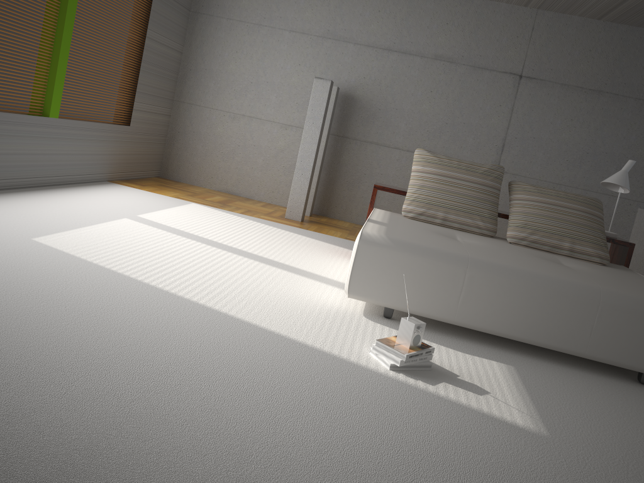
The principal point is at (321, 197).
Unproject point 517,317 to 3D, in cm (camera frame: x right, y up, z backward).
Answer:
(116, -71, -330)

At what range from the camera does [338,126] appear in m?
7.37

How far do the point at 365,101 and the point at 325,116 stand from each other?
958mm

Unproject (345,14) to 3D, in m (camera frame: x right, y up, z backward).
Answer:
(0.31, 2.38, -7.25)

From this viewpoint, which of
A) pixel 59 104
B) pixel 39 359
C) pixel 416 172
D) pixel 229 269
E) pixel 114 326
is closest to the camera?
pixel 39 359

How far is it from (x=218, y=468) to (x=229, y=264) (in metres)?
2.37

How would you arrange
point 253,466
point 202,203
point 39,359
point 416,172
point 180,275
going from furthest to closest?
point 202,203 > point 416,172 > point 180,275 > point 39,359 > point 253,466

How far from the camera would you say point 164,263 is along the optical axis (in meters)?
3.63

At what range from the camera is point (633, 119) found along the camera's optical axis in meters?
6.83

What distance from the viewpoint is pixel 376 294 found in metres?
3.42

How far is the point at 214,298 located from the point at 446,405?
1416mm

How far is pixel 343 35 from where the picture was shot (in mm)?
7272

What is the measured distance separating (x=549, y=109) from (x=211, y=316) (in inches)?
220

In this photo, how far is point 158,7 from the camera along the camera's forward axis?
21.9ft

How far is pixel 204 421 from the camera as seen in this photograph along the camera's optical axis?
1.89 m

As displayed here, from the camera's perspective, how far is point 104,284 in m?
3.00

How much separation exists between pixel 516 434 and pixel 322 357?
0.91 metres

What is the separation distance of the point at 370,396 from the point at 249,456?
74 centimetres

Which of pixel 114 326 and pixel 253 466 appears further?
pixel 114 326

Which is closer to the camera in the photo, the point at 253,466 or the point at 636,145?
the point at 253,466

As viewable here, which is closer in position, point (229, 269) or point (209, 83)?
point (229, 269)

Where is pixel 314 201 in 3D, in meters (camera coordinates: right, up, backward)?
(-0.10, -0.06, -7.25)

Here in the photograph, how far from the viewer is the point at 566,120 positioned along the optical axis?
6.94 meters
